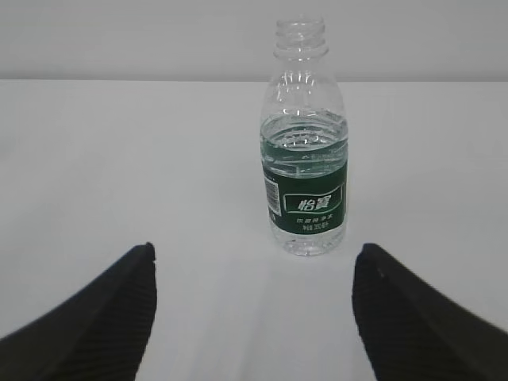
What is the real-world size of the bottle at its longest?

6.9 in.

Looking at the bottle, how wide is it?

2.4 in.

